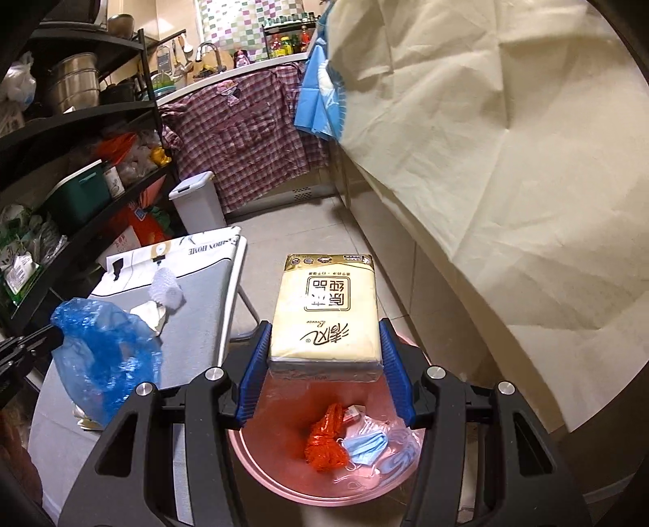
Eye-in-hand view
Question: Is the floor at <308, 226> out past 70 cm from the camera?
A: Yes
B: No
Answer: A

Question: Is the surface at <225, 125> out past 200 cm from the camera?
A: No
B: Yes
Answer: A

Question: Is the small white lidded bin at <199, 199> out past 50 cm from the camera?
A: Yes
B: No
Answer: A

Question: Is the surface at <286, 110> out past 74 cm from the camera?
A: Yes
B: No
Answer: A

Question: Is the surface at <377, 71> out past 47 cm from the camera?
A: Yes
B: No
Answer: B

Question: Is the surface at <491, 156> out past 22 cm from the camera?
A: No
B: Yes
Answer: A

Question: If I'm looking through this camera, how far away is the surface at <410, 71>?
A: 4.6 cm
B: 9.4 cm
C: 19.2 cm
D: 39.5 cm
Answer: C

